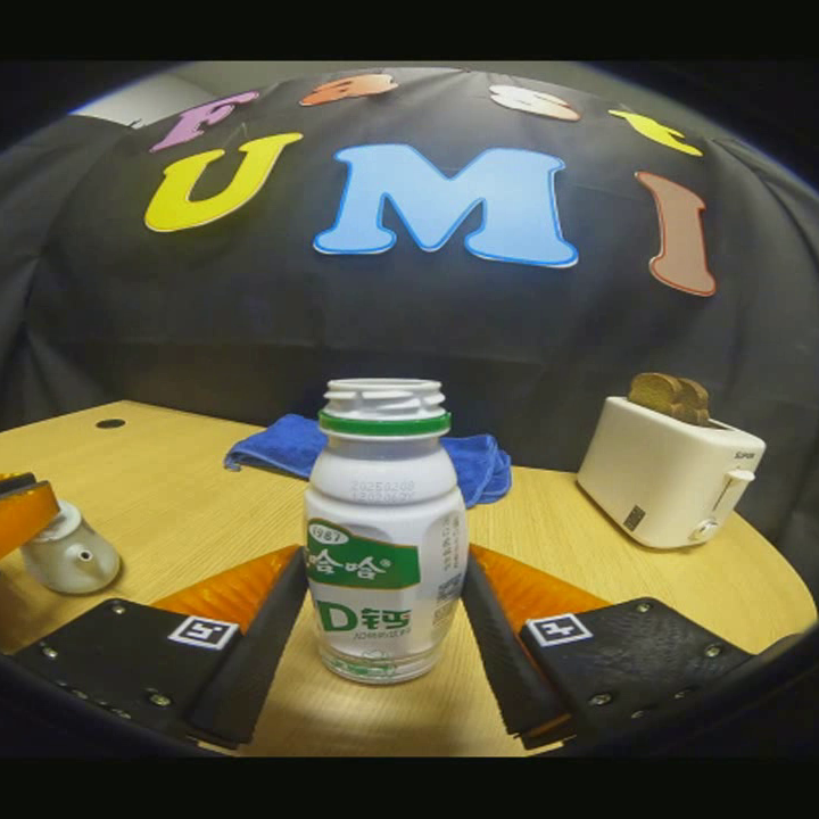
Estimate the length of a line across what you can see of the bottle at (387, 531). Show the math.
Real span ~ 5.4 cm
Endpoints: (306, 531), (466, 531)
Apparent span = 466 - 306 = 160 px
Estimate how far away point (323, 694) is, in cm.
14.4
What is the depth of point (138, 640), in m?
0.063
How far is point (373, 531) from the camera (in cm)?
11.0
